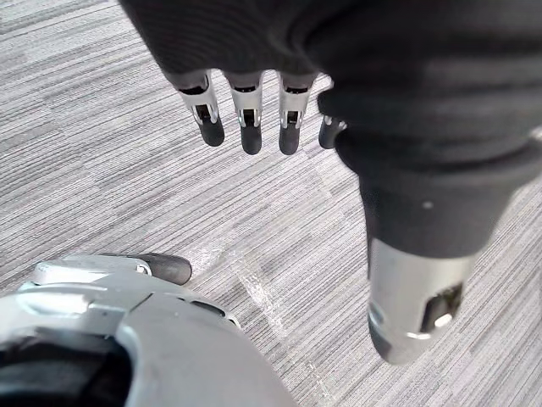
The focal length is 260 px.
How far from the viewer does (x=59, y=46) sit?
1.580 ft

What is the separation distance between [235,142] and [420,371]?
0.71m

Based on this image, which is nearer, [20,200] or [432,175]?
[432,175]

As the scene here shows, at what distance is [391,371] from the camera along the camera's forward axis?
62.2 cm

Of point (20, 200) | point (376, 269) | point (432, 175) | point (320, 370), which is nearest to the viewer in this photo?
point (432, 175)

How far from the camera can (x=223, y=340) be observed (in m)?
0.17

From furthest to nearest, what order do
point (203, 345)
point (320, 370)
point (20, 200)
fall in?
point (320, 370) > point (20, 200) > point (203, 345)

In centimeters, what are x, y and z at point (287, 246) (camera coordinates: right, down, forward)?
(2.1, 7.8, 57.4)

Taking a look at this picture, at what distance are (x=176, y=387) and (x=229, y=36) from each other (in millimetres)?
146

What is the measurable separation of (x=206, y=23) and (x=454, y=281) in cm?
9.9

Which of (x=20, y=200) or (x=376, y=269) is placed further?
(x=20, y=200)

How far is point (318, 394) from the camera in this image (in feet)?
1.87

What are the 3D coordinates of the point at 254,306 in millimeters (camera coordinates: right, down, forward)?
(-50, 202, 545)

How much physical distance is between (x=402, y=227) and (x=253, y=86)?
107 millimetres

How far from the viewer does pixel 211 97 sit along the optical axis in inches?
5.50

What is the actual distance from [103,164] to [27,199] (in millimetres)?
135

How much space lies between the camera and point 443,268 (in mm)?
71

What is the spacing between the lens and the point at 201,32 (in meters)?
0.07

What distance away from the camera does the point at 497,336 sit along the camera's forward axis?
0.72m

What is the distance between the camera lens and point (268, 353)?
54.7cm

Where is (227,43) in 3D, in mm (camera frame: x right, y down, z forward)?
(-14, -48, 73)

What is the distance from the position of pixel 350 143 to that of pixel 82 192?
0.56 metres
